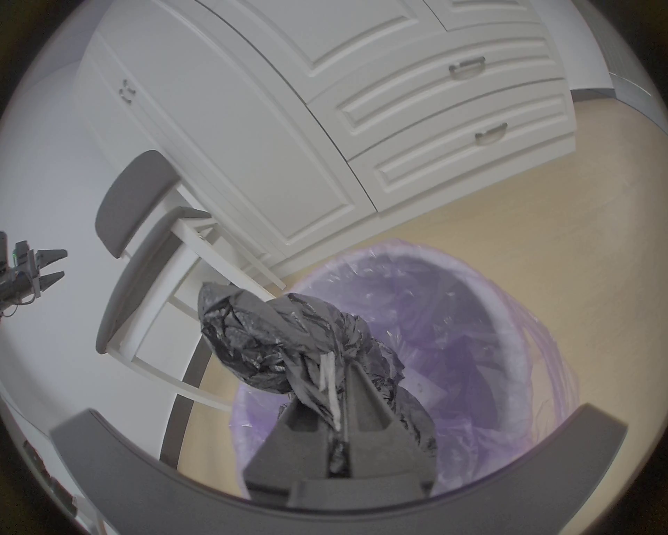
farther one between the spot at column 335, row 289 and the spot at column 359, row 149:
the spot at column 359, row 149
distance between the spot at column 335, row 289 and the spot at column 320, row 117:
428 mm
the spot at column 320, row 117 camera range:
365 mm
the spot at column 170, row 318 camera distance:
705 mm
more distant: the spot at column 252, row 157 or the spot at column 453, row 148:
the spot at column 252, row 157
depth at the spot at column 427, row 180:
446 mm
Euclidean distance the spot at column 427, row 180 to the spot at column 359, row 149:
209 mm
